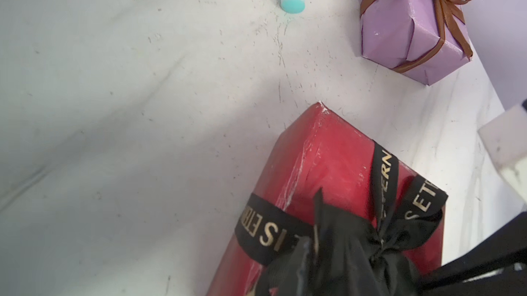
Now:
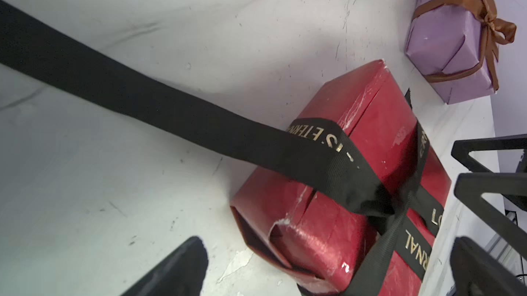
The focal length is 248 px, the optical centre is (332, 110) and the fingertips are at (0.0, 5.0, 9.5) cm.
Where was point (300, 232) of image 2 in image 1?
out of view
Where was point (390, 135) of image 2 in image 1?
[348, 180]
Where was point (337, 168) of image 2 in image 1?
[280, 272]
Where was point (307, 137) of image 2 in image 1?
[248, 230]
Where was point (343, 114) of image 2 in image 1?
[282, 189]
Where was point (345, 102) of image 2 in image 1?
[286, 170]
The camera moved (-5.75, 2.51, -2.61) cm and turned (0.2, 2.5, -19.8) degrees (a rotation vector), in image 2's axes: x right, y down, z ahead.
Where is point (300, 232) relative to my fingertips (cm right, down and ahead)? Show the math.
In image 1: out of view, so can't triangulate
Depth by eye ≈ 12.6 cm
Right of the camera ≈ -1.7 cm
Down from the camera ≈ 5.8 cm
From the fingertips = (right, down, depth) − fingertips = (-1.7, 5.8, 12.6) − (0.0, 5.0, 9.5) = (-1.7, 0.8, 3.1) cm
Between the fingers? no
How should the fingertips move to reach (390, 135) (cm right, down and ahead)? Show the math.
In image 1: (348, 180)
Lens distortion: small
Without the rotation = (348, 180) rotated by (-0.2, -2.5, 19.8) degrees = (313, 180)
Shift in x = 313 − 390 = -77 px
Pixels from centre = 313 − 332 = -19 px
Depth = (focal length × move right − pixels from centre × move ahead) ÷ shift = (248 × (-5.75) − (-19) × (-2.61)) ÷ (-77) = (-1426 − 49.59) ÷ (-77) = -1475.59 ÷ (-77) = 19.2 cm
Right of the camera = (x − centre x) × depth ÷ focal length = (390 − 332) × 19.2 ÷ 248 = 4.5 cm
Down from the camera = (y − centre y) × depth ÷ focal length = (135 − 110) × 19.2 ÷ 248 = 1.9 cm
From the fingertips = (right, down, depth) − fingertips = (4.5, 1.9, 19.2) − (0.0, 5.0, 9.5) = (4.5, -3.1, 9.7) cm
Between the fingers? no
